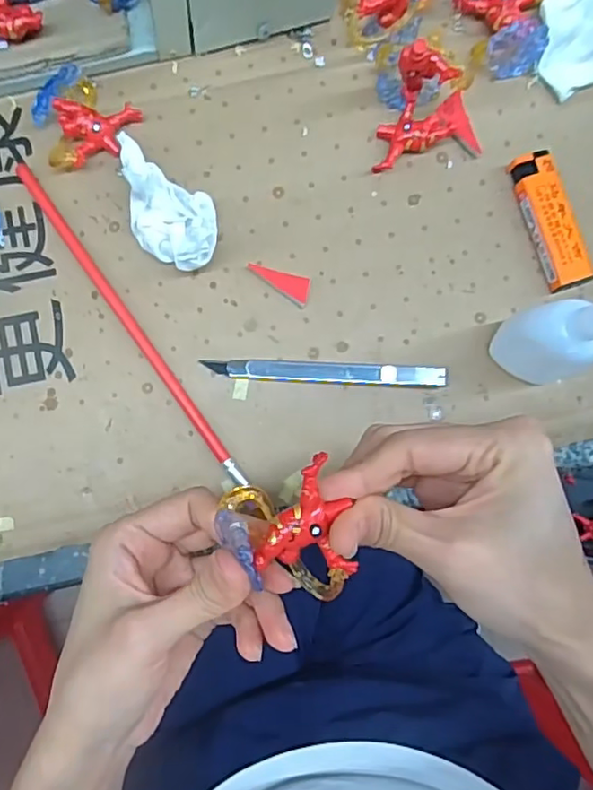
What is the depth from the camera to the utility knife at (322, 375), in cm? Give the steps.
Edges: (204, 366), (447, 377)
Real span across the line of sight ≈ 14.1 cm
Apparent span = √((447 − 204)² + (377 − 366)²) = 243 px
Focal length ≈ 590 px
Distance = focal length × real span ÷ apparent span = 590 × 14.1 ÷ 243 = 34.2 cm
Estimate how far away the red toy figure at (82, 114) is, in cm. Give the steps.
Edges: (36, 97), (118, 153)
Real span across the line of sight ≈ 5.8 cm
Apparent span = √((118 − 36)² + (153 − 97)²) = 99 px
Distance = focal length × real span ÷ apparent span = 590 × 5.8 ÷ 99 = 34.6 cm
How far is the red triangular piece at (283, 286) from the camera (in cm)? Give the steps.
Edges: (247, 270), (310, 287)
Real span across the line of sight ≈ 3.8 cm
Apparent span = √((310 − 247)² + (287 − 270)²) = 65 px
Distance = focal length × real span ÷ apparent span = 590 × 3.8 ÷ 65 = 34.5 cm
